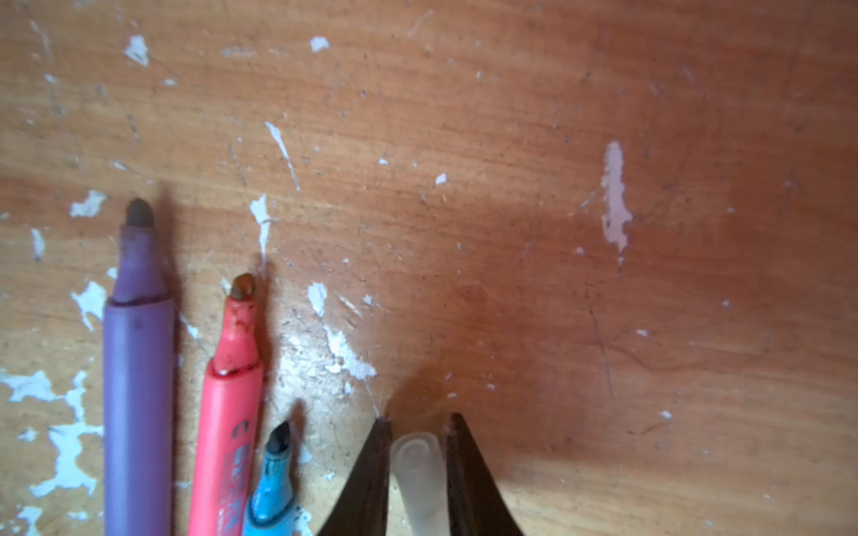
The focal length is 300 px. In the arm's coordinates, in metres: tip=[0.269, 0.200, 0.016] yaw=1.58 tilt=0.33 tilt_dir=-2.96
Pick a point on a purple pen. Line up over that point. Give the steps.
Purple pen: pixel (136, 395)
Where the gripper would land: (416, 426)
Offset right in the picture: about -0.078 m
Offset up in the picture: about 0.016 m
Picture right, in the arm's axes = (cos(yaw), sin(yaw)) = (cos(1.58), sin(1.58)) = (-0.009, 1.000)
Picture up, in the arm's axes = (-sin(yaw), cos(yaw)) = (-1.000, -0.009)
Move = offset right * picture right + offset up * picture up = -0.078 * (-0.009, 1.000) + 0.016 * (-1.000, -0.009) = (-0.015, -0.078) m
Target = tip + move = (0.269, 0.200) + (-0.015, -0.078) = (0.254, 0.122) m
Distance to move = sqrt((-0.015)^2 + (-0.078)^2) = 0.079 m
Already lined up (within 0.02 m)? 0.079 >= 0.02, so no
